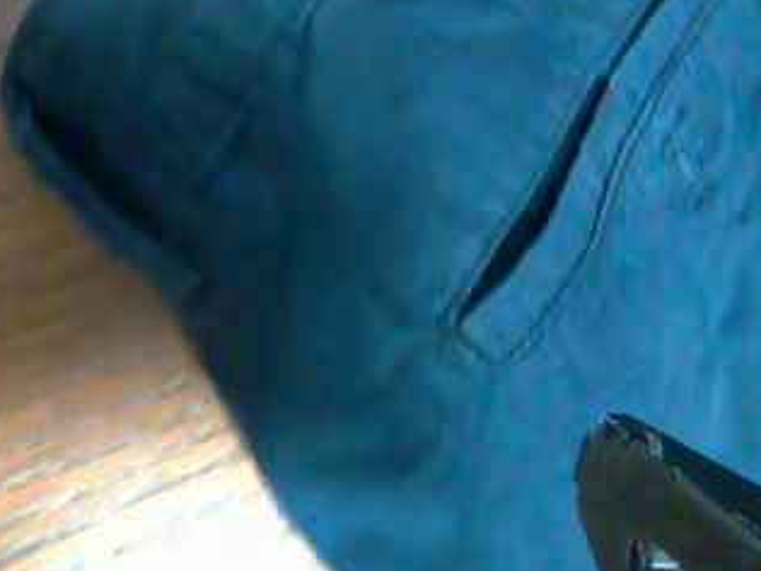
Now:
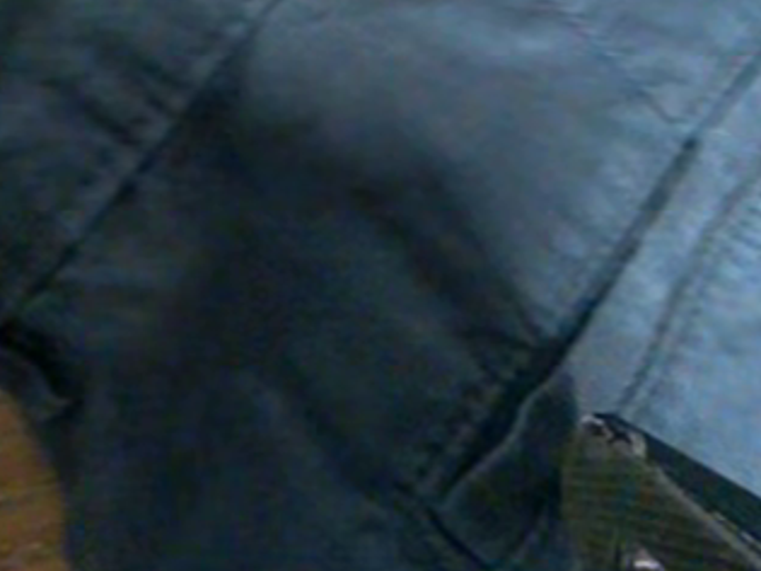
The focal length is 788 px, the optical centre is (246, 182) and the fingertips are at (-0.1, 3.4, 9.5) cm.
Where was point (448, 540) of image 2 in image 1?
[469, 350]
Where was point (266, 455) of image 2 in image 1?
[346, 310]
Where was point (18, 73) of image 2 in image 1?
[167, 63]
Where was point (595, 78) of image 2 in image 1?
[532, 43]
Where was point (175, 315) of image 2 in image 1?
[266, 223]
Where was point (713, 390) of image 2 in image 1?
[630, 249]
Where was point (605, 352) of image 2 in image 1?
[568, 220]
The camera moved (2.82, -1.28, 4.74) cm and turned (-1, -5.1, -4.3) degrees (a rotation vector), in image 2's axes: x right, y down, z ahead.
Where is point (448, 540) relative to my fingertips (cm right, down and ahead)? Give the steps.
Same point in image 1: (469, 350)
Lens distortion: small
Without the rotation = (469, 350) rotated by (1, 5.1, 4.3) degrees = (533, 360)
Disparity in y = 360 - 540 = -180 px
Pixels from centre = 360 - 182 = 178 px
Depth = (focal length × move down - pixels from centre × move ahead) / disparity = (788 × (-1.28) - 178 × 4.74) / (-180) = (-1008.64 - 843.72) / (-180) = -1852.36 / (-180) = 10.3 cm
Right of the camera = (x - centre x) × depth / focal length = (448 - 246) × 10.3 / 788 = 2.6 cm
Down from the camera = (y - centre y) × depth / focal length = (540 - 182) × 10.3 / 788 = 4.7 cm
Offset = (right, down, depth) - fingertips = (2.6, 4.7, 10.3) - (-0.1, 3.4, 9.5) = (2.7, 1.3, 0.8) cm
Is that point where the fingertips would close? maybe
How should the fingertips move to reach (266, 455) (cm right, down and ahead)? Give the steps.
Same point in image 1: (346, 310)
Lens distortion: small
Without the rotation = (346, 310) rotated by (1, 5.1, 4.3) degrees = (408, 308)
Disparity in y = 308 - 455 = -147 px
Pixels from centre = 308 - 182 = 126 px
Depth = (focal length × move down - pixels from centre × move ahead) / disparity = (788 × (-1.28) - 126 × 4.74) / (-147) = (-1008.64 - 597.24) / (-147) = -1605.88 / (-147) = 10.9 cm
Right of the camera = (x - centre x) × depth / focal length = (266 - 246) × 10.9 / 788 = 0.3 cm
Down from the camera = (y - centre y) × depth / focal length = (455 - 182) × 10.9 / 788 = 3.8 cm
Offset = (right, down, depth) - fingertips = (0.3, 3.8, 10.9) - (-0.1, 3.4, 9.5) = (0.4, 0.4, 1.4) cm
Is that point where the fingertips would close? maybe
